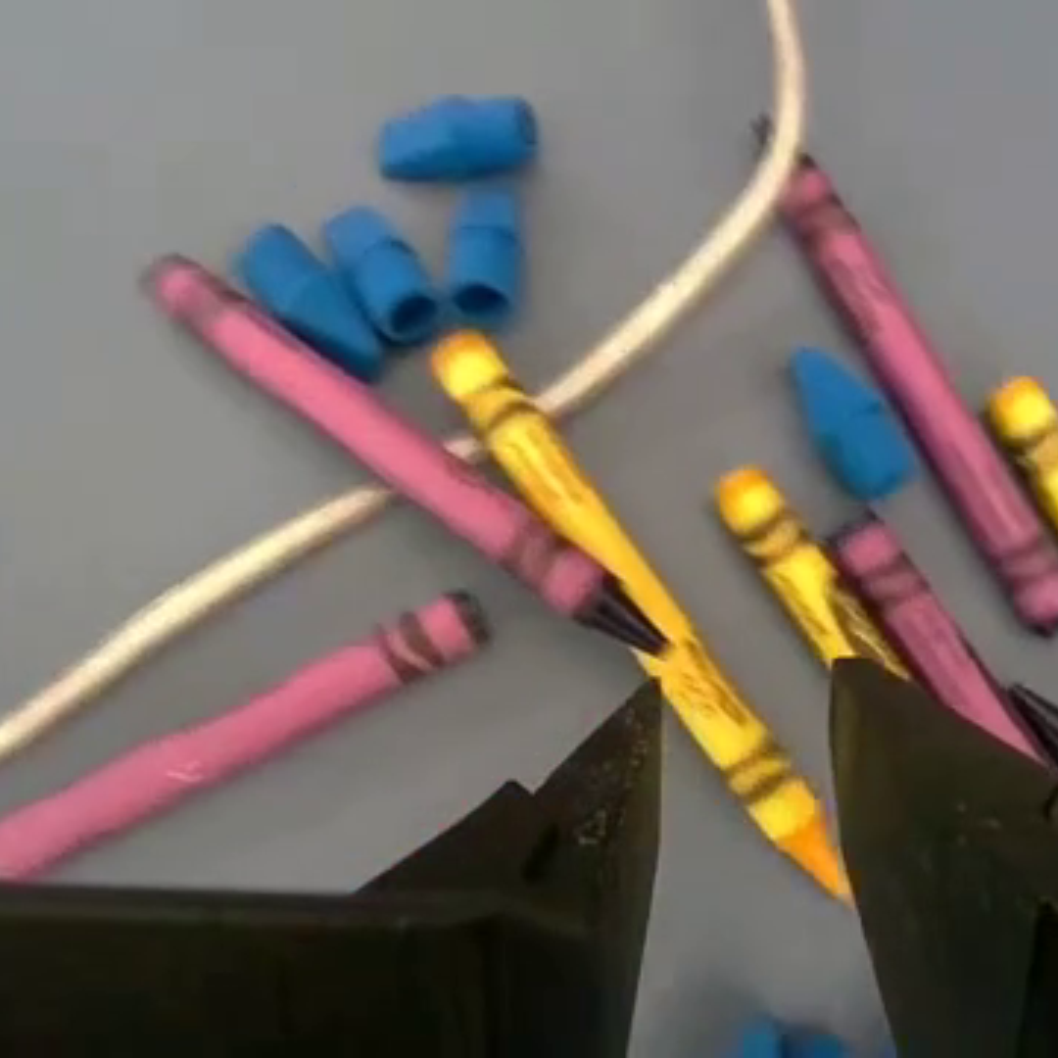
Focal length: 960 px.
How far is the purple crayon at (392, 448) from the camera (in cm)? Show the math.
Physical size ≈ 9.0 cm
Opposite edges: (151, 269), (664, 649)
Size in the image = √((664 - 151)² + (649 - 269)²) = 638 px
Depth = focal length · physical size / size in the image = 960 · 9.0 / 638 = 13.5 cm
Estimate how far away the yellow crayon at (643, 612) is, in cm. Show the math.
Physical size ≈ 9.3 cm
Opposite edges: (447, 336), (848, 899)
Size in the image = √((848 - 447)² + (899 - 336)²) = 691 px
Depth = focal length · physical size / size in the image = 960 · 9.3 / 691 = 12.9 cm
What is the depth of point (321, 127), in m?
0.148
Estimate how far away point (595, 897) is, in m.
0.059
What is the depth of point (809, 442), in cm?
14.4
